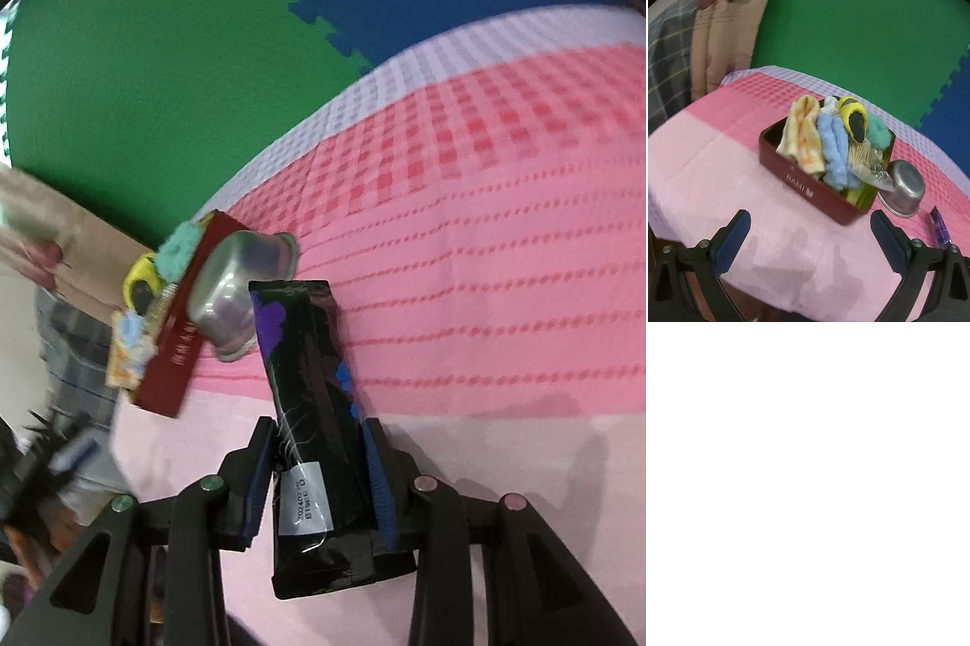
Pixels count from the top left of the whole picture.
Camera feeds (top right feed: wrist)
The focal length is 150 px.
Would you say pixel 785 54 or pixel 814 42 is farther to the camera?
pixel 785 54

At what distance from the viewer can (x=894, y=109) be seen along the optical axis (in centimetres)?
48.9

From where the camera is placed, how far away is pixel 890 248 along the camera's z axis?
70mm

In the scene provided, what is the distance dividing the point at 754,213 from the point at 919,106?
60.9cm

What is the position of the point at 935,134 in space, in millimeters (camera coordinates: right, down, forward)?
(510, -116, 451)

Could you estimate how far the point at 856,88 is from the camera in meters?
0.50

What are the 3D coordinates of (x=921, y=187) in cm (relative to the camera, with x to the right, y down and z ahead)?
(21.3, 4.7, 22.9)

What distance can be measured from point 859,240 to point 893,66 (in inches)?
20.85

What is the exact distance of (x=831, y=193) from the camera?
0.560ft

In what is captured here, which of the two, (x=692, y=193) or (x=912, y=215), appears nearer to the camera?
(x=692, y=193)

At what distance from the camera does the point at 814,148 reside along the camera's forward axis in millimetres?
204

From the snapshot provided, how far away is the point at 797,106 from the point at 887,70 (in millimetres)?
426

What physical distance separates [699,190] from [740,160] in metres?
0.08

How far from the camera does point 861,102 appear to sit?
1.579 feet

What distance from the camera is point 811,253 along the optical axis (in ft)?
0.54

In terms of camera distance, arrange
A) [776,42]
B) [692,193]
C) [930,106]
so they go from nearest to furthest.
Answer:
[692,193]
[930,106]
[776,42]

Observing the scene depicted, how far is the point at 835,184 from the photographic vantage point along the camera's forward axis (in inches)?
7.65
